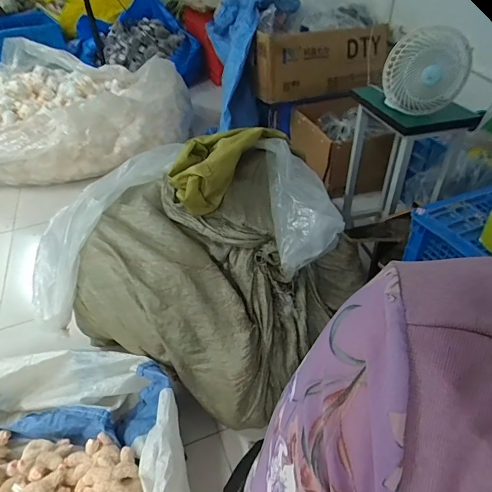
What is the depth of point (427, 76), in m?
0.983
